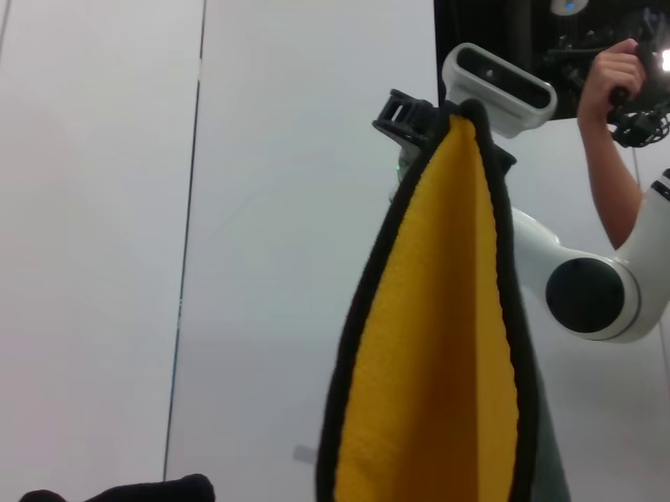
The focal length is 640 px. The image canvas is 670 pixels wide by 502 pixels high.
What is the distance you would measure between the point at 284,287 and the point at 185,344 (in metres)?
0.161

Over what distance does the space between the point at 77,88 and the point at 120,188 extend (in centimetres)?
13.0

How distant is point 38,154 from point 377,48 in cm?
55.2

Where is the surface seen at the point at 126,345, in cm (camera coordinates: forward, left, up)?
(79.4, 25.0, -11.4)

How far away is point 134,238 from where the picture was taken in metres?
0.824

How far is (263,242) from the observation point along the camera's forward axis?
0.934 metres

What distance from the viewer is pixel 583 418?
1.295 meters

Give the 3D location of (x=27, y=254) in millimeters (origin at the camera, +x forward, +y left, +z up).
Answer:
(641, 299, -1)

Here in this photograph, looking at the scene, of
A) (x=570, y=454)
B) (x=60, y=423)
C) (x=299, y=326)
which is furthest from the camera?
(x=570, y=454)

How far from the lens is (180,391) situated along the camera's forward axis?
0.886 meters

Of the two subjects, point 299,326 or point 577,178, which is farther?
point 577,178

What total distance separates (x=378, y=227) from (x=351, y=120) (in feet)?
0.584

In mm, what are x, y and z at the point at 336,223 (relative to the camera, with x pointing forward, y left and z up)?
(927, -12, 45)

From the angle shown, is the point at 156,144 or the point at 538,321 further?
the point at 538,321

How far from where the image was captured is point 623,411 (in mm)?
1282

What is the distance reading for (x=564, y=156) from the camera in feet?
4.861

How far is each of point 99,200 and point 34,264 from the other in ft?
0.449

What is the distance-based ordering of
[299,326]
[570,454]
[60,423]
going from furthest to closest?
[570,454] → [299,326] → [60,423]

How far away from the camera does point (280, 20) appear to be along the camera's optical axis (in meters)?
1.049

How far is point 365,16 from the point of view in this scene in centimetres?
102.7

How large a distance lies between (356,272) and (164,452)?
356 millimetres

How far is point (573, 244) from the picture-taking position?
4.631 ft

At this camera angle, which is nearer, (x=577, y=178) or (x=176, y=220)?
(x=176, y=220)
